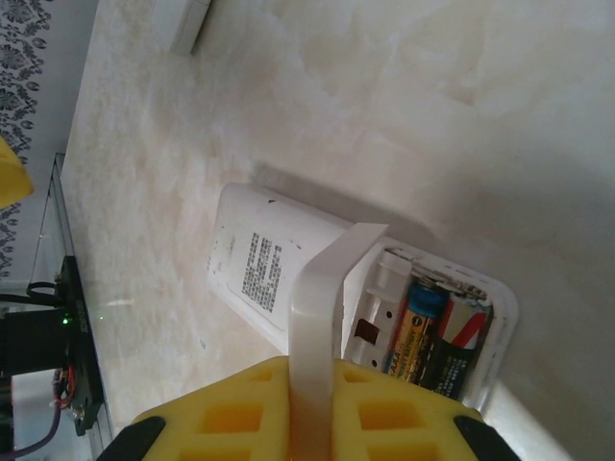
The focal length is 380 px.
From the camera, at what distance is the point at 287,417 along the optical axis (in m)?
0.067

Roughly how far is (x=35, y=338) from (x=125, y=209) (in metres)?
0.170

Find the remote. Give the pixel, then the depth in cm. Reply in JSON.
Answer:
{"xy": [255, 260], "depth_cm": 14.8}

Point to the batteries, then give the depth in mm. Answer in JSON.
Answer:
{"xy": [437, 331], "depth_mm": 97}

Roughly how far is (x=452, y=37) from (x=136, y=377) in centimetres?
29.6

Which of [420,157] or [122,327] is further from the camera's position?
[122,327]

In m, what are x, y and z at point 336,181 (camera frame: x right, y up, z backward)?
(0.011, 0.020, -0.143)

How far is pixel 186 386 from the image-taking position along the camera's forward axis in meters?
0.224

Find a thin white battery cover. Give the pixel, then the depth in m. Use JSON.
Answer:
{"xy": [322, 307], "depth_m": 0.071}

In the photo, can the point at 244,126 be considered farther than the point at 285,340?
Yes

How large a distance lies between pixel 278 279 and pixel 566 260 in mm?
87

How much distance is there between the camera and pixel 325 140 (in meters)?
0.149

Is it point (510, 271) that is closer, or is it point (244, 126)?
point (510, 271)

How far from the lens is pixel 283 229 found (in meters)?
0.136

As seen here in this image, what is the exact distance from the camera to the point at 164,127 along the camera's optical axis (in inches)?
10.58

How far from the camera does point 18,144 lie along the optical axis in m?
0.547

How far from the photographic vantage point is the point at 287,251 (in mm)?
134

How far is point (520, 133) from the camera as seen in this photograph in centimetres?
9.6

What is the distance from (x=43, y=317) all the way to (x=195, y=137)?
0.287 metres

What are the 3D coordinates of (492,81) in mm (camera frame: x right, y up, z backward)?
(50, 42, -102)
